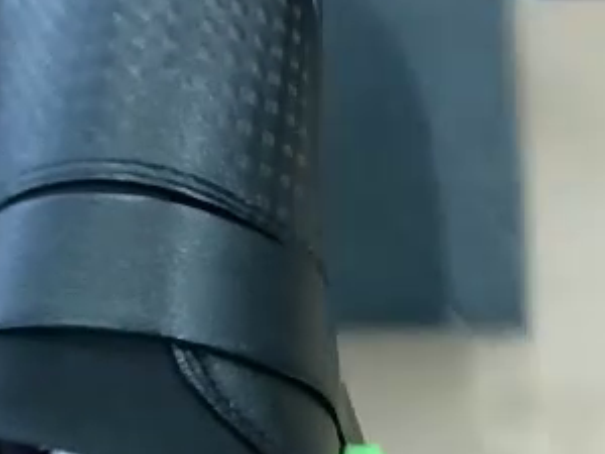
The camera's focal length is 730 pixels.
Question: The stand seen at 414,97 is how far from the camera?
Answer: 31.9 cm

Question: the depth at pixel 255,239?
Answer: 11.1 cm

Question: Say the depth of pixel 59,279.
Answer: 9.9 cm

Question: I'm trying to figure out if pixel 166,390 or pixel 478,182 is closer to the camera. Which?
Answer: pixel 166,390

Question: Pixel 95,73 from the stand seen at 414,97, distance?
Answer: 22.3 cm

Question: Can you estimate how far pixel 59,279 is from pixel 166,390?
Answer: 2.2 cm

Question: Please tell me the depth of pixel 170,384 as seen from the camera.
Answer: 9.6 cm

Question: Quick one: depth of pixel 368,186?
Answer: 32.3 cm

